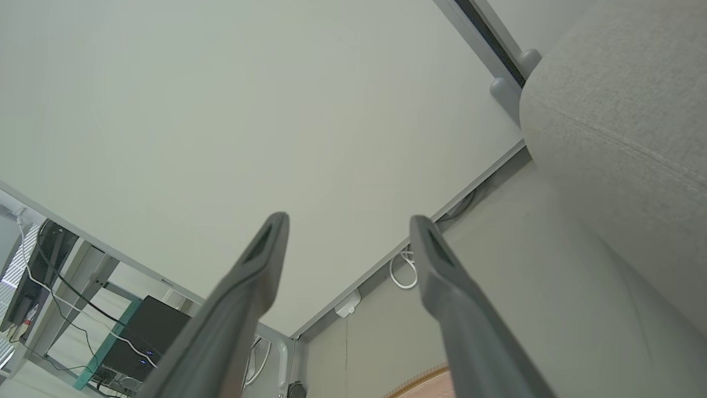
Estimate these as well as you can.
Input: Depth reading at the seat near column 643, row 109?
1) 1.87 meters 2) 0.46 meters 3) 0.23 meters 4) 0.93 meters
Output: 3
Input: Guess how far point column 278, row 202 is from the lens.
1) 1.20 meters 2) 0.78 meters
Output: 2
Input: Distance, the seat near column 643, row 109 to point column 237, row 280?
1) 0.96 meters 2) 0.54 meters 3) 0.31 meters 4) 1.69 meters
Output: 3
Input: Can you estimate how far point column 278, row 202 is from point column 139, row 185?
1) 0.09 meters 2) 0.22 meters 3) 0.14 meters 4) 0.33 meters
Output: 4
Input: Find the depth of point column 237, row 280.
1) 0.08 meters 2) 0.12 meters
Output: 1
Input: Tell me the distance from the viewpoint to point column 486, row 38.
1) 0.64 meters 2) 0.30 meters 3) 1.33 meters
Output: 1
